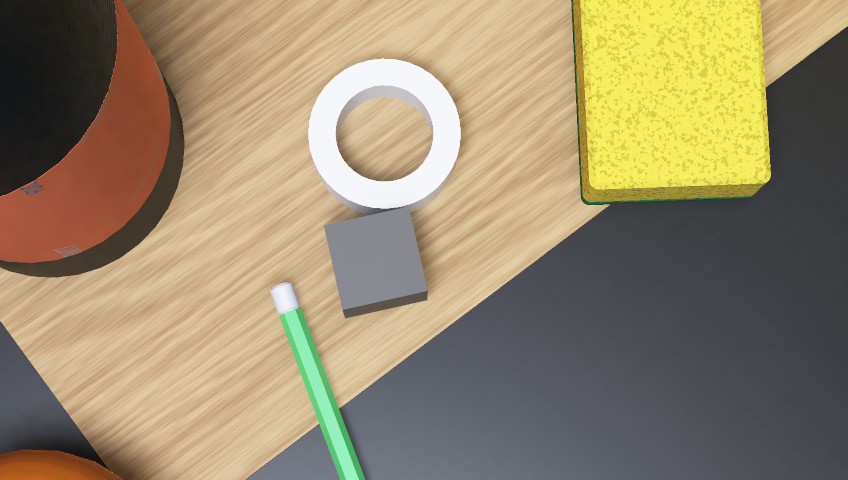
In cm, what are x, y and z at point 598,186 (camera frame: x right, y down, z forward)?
(5.5, -1.7, 64.3)

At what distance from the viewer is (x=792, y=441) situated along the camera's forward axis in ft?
2.20

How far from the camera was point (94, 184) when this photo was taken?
0.57 m

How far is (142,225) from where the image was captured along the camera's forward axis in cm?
65.7

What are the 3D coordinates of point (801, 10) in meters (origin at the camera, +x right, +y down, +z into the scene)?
(0.128, -0.078, 0.687)

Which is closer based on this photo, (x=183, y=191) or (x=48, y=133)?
(x=48, y=133)

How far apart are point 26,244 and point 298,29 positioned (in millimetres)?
137

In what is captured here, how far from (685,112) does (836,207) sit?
72 millimetres

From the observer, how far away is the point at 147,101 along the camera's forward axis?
23.06 inches

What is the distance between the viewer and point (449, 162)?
2.164ft

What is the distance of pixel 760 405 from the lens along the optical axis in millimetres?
671

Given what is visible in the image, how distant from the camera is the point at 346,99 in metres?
0.66

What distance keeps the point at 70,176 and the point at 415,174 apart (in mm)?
150

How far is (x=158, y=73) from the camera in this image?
625 millimetres

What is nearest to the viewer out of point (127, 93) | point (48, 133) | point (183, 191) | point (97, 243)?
point (48, 133)

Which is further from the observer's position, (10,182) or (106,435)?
(106,435)

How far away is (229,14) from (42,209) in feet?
0.50
